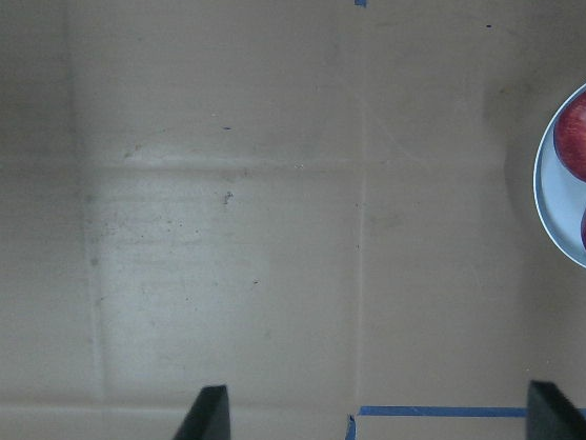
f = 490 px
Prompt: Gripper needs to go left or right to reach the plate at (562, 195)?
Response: Aligning the TCP with the plate at (562, 195) requires a shift to the right.

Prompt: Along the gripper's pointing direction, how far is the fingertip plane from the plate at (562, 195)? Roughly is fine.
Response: Projected onto the approach axis, the distance from the fingertips to the plate at (562, 195) comes to 27 centimetres.

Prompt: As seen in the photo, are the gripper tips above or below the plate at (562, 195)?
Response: In the photo, the gripper tips are below the plate at (562, 195).

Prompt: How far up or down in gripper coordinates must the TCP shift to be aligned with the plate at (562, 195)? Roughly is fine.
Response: The TCP, moving up or down in gripper coordinates to center on the plate at (562, 195), needs to go 5 centimetres up.

